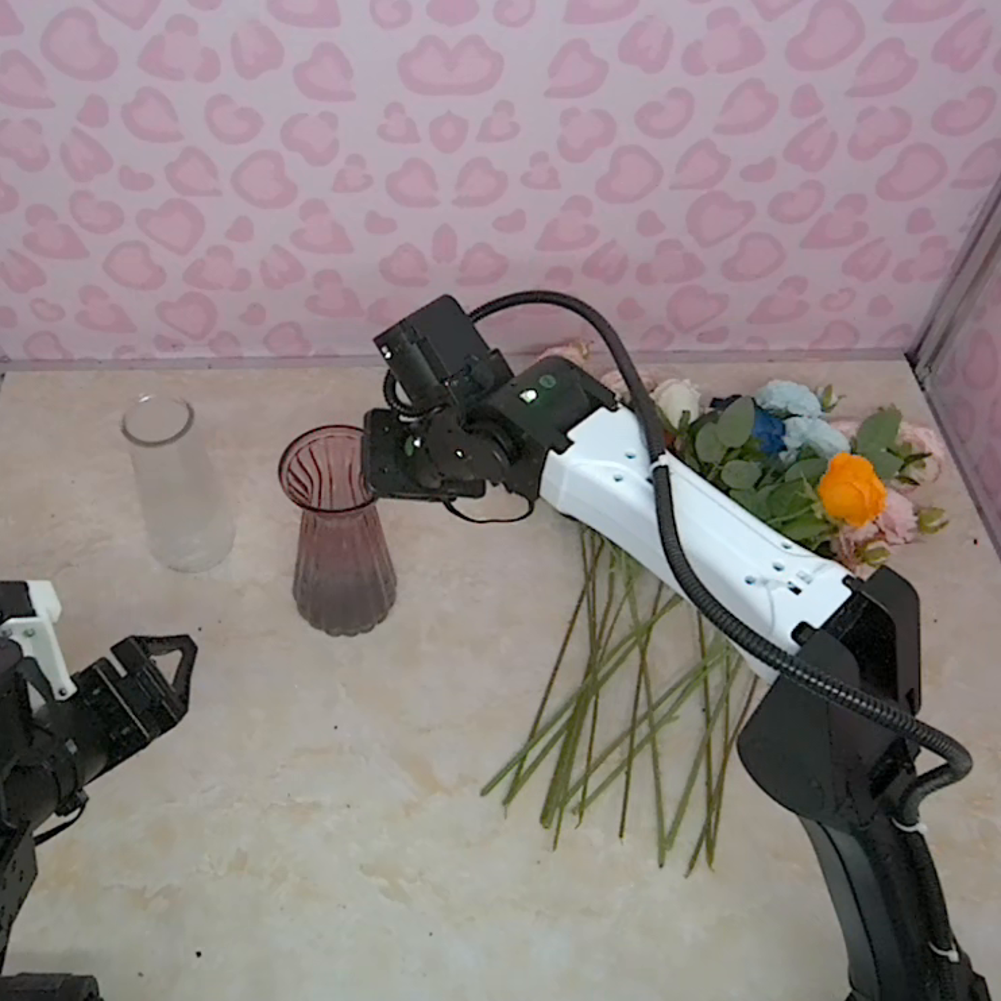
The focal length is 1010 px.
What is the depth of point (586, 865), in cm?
85.6
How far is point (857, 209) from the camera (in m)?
1.118
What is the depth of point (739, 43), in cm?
97.5
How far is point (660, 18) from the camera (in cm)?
95.1
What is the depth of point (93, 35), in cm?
95.9
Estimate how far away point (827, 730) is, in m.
0.519
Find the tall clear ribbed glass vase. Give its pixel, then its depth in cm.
(157, 420), 92.1 cm
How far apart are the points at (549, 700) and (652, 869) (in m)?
0.168
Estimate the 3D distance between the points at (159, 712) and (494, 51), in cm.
68.9
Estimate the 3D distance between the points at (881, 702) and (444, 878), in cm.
42.9
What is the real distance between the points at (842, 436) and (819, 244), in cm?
23.6
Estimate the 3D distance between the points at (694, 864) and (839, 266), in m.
0.699
